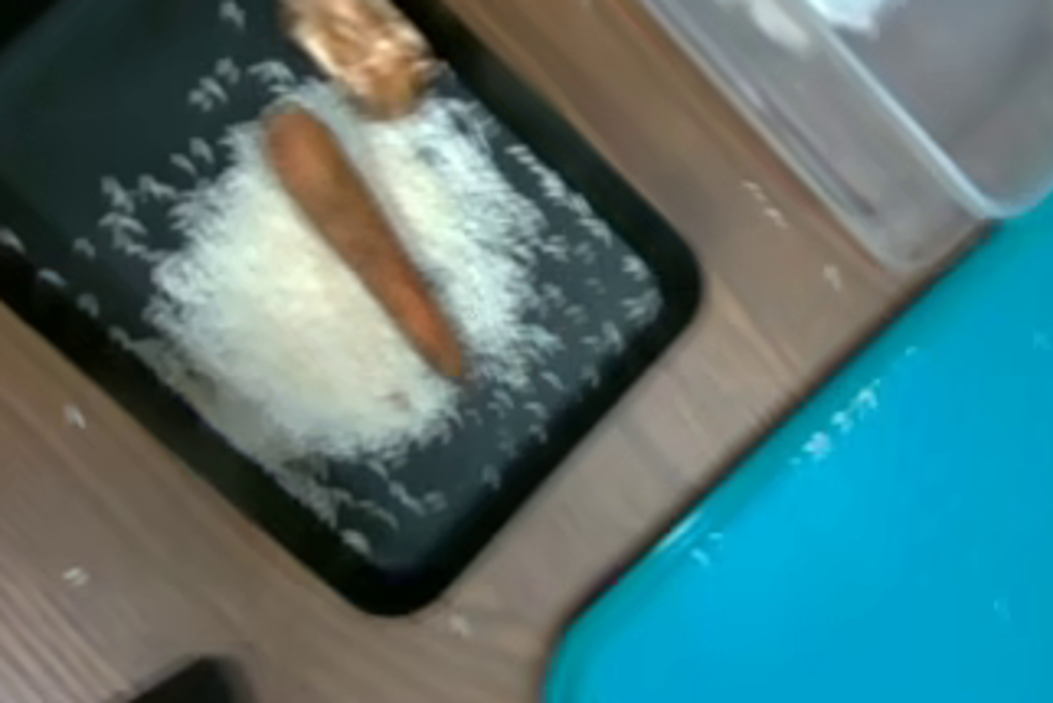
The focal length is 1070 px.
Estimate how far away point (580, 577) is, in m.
0.444
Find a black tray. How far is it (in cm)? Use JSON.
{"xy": [27, 102], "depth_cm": 39.4}
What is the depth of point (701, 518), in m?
0.451
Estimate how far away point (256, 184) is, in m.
0.411
